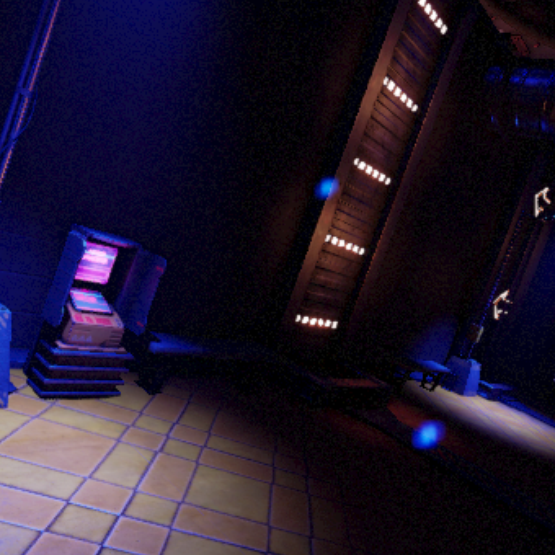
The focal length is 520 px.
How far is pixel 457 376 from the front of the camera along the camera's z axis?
14.8 m

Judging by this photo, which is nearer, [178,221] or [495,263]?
[178,221]

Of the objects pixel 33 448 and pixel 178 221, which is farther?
pixel 178 221

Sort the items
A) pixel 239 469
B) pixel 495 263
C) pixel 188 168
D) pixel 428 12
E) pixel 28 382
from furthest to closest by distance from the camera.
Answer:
pixel 495 263
pixel 428 12
pixel 188 168
pixel 28 382
pixel 239 469

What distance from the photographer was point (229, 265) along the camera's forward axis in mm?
9506

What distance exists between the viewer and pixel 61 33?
684 cm

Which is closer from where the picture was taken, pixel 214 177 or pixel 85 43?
pixel 85 43

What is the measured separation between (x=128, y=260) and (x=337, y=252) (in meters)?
4.88

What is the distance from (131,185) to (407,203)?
6892 millimetres

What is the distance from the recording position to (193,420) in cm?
725

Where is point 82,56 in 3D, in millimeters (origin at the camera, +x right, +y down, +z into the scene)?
(-2299, -2704, 7051)

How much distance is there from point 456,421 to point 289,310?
4892 mm

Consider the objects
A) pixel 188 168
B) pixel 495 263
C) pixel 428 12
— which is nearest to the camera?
pixel 188 168

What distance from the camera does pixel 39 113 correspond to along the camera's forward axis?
6.96 meters

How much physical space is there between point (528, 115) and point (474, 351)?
853 cm

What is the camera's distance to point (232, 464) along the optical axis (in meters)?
6.31

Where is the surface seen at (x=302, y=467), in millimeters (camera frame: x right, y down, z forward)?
(370, 2480, 6768)

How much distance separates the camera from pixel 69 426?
6.12 m

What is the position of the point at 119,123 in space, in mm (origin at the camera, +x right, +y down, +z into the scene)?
(-2018, -2055, 7578)

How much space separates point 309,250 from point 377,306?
3.66 m

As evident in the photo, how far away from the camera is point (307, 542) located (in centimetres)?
512

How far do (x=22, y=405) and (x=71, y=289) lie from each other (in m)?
1.48

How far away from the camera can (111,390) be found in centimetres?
710
